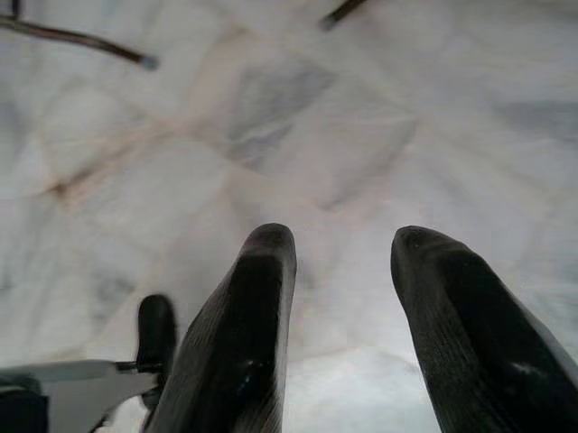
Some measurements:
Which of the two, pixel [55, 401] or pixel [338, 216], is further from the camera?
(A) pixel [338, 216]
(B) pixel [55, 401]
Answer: (A) pixel [338, 216]
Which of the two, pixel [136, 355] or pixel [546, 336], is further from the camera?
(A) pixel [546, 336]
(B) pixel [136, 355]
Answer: (B) pixel [136, 355]
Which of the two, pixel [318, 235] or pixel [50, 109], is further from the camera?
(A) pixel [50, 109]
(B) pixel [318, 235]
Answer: (A) pixel [50, 109]
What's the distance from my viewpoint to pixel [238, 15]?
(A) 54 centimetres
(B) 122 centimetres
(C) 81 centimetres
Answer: (C) 81 centimetres
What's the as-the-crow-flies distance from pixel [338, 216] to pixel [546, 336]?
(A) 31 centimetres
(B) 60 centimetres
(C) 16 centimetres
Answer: (B) 60 centimetres
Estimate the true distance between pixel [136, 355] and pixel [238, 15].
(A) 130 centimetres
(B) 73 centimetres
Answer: (B) 73 centimetres
